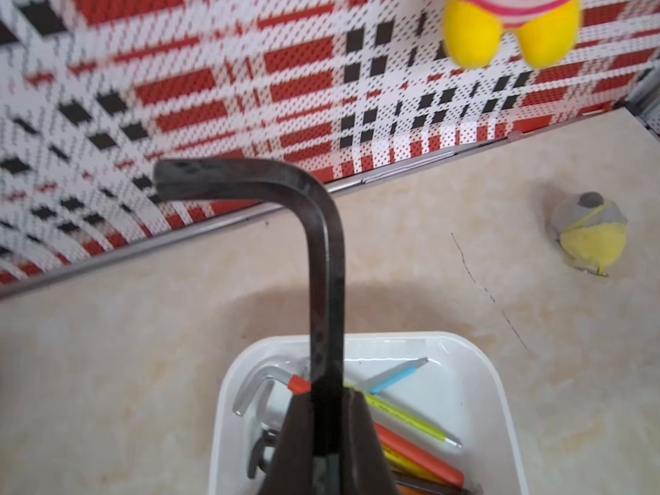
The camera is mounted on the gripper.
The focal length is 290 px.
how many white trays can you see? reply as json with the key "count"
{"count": 1}
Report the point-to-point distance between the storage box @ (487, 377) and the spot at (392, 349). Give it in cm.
About 8.7 cm
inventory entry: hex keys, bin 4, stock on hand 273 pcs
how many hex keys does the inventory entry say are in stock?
273 pcs
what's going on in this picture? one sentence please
a gripper is holding up a dark bent metal bar that looks like a hex key, above a white tray of colorful tools on a beige surface, with a red, white and black patterned panel behind.
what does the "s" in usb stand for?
serial
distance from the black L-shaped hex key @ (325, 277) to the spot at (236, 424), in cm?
About 26.8 cm
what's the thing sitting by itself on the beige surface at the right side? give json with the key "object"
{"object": "small round grey and yellow thing, maybe a soft toy"}
